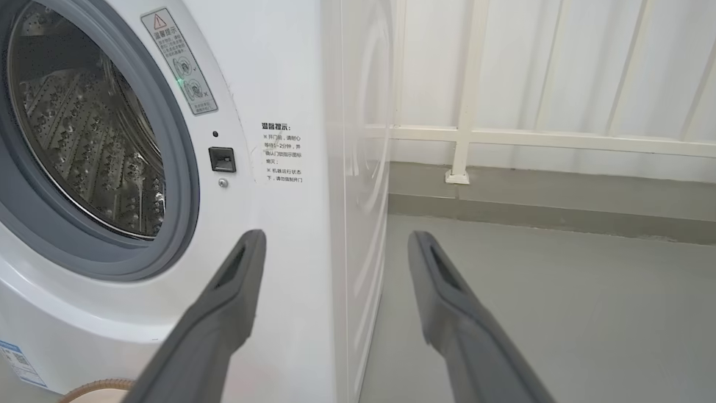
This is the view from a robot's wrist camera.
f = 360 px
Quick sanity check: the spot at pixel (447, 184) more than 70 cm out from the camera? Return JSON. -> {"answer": true}
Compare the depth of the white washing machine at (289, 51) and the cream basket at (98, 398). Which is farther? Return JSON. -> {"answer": "cream basket"}
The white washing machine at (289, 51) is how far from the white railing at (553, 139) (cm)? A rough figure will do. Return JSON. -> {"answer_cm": 102}
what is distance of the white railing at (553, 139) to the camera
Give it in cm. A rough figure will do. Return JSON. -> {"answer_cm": 106}
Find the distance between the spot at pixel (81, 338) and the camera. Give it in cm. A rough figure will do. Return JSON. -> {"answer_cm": 44}
